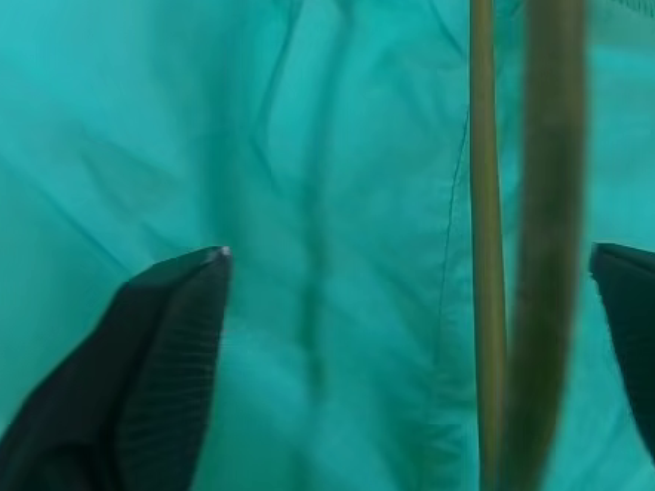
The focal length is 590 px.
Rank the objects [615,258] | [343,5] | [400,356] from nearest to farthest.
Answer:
[615,258] → [400,356] → [343,5]

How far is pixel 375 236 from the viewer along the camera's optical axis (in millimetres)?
164

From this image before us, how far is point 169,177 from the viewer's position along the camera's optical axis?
0.15 m

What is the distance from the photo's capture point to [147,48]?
0.16 metres

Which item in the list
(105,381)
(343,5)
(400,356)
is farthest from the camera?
(343,5)

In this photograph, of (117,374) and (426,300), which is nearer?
(117,374)

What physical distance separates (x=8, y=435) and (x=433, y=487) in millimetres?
98

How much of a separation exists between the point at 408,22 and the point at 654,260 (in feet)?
0.46

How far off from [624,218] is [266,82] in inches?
4.44

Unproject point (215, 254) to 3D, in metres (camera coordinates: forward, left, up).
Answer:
(0.101, 0.019, -0.001)

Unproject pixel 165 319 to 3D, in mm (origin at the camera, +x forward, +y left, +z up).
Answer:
(76, 20, -9)

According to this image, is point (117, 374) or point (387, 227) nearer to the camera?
point (117, 374)

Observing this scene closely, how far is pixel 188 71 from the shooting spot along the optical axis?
0.17m

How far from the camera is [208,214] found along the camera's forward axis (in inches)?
5.98

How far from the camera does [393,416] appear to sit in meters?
0.14

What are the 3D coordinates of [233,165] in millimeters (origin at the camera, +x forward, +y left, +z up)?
(168, 27, 23)

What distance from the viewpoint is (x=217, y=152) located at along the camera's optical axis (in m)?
0.16

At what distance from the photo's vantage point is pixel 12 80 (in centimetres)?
16.6

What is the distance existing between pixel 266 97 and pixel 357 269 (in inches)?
2.48

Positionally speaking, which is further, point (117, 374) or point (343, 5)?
point (343, 5)

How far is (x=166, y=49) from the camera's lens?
0.536 feet

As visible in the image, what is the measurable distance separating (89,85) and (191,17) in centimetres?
3.5

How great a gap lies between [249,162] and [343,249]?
3.9cm
